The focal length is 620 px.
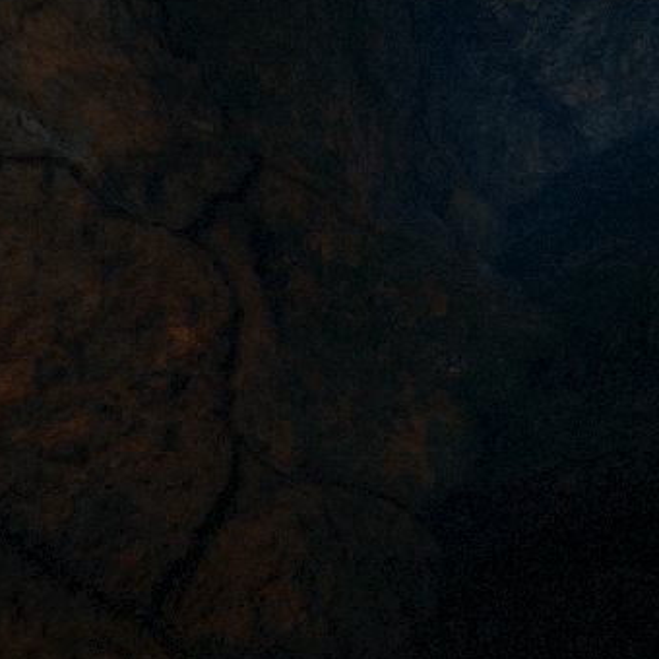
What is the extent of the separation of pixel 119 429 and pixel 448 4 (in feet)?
25.0

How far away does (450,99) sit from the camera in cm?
894

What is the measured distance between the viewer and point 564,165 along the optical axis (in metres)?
9.16

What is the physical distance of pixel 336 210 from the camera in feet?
16.8

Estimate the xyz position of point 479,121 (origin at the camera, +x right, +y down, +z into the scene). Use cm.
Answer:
(221, -302, 913)

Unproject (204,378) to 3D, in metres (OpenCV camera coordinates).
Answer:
(-0.66, 0.27, 3.33)

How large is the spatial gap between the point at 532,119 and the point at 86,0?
275 inches

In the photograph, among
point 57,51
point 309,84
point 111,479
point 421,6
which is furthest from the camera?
point 421,6

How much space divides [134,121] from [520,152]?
6690 mm

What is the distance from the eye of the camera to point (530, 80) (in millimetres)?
8827

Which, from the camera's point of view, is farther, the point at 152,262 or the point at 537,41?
the point at 537,41

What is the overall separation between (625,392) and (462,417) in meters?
1.17

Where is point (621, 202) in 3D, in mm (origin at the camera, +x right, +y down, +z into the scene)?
(3157, -1358, 6652)

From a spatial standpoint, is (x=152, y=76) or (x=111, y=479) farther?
(x=152, y=76)

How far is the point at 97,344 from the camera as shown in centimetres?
301

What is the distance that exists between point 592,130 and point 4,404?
8.38m

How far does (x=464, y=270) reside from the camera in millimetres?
6448

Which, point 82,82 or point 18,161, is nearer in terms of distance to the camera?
point 18,161

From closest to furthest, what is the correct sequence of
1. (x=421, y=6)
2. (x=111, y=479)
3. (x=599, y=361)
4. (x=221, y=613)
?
(x=221, y=613) < (x=111, y=479) < (x=599, y=361) < (x=421, y=6)

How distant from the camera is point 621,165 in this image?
7.62 metres

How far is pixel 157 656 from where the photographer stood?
7.87 feet

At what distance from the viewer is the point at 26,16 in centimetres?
355

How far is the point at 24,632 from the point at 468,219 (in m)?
6.86
